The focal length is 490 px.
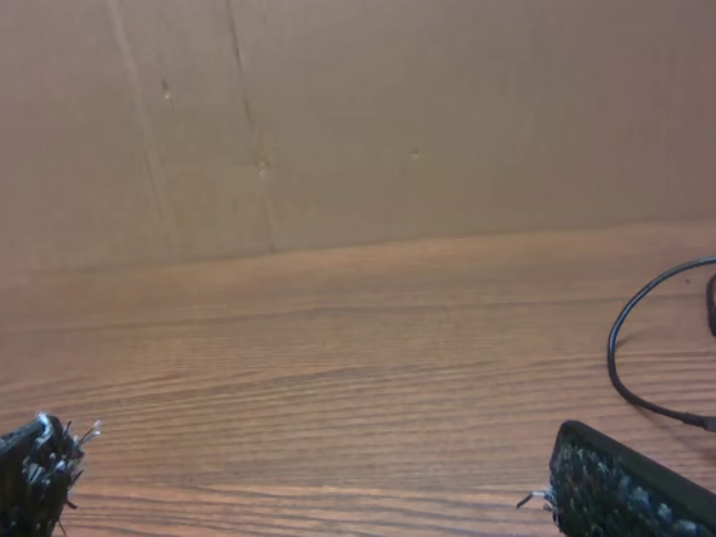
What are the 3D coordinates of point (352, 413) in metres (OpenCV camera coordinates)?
(-0.005, 0.108, 0.361)

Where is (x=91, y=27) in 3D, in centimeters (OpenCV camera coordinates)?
(-31.6, -28.6, 54.4)

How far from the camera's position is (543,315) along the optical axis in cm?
45.1

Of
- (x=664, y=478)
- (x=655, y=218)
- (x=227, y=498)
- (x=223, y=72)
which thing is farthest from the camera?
(x=655, y=218)

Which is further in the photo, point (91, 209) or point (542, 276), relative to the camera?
point (91, 209)

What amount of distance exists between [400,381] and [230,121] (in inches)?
15.12

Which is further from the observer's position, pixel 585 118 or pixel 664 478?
pixel 585 118

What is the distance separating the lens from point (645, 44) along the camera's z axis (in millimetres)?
530

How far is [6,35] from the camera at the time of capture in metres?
0.551

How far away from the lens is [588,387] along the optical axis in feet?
1.189

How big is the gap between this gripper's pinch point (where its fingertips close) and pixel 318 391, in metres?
0.301

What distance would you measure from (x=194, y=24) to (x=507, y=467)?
21.40 inches

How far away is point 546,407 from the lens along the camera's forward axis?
1.142 feet

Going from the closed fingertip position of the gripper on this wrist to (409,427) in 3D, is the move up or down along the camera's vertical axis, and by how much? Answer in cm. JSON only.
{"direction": "down", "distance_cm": 7.7}

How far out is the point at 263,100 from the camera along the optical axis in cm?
57.2

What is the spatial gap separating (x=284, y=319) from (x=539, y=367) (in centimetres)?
24.2

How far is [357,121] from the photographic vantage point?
57.8cm

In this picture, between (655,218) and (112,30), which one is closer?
(112,30)

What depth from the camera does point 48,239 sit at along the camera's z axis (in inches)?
26.18

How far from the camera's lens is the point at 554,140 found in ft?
1.890

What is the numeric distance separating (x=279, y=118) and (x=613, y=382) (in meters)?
0.441

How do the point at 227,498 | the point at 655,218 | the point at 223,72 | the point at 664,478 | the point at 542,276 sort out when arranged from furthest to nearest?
the point at 655,218, the point at 223,72, the point at 542,276, the point at 227,498, the point at 664,478

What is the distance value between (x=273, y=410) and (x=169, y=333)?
0.185m

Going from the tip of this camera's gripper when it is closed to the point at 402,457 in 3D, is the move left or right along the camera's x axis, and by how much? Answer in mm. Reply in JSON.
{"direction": "right", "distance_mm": 36}

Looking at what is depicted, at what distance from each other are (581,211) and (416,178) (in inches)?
7.95

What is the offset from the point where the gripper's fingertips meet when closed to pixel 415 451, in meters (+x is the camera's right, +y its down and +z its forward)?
(0.046, 0.086, 0.229)

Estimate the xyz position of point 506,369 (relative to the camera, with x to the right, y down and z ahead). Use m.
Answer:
(0.115, 0.079, 0.390)
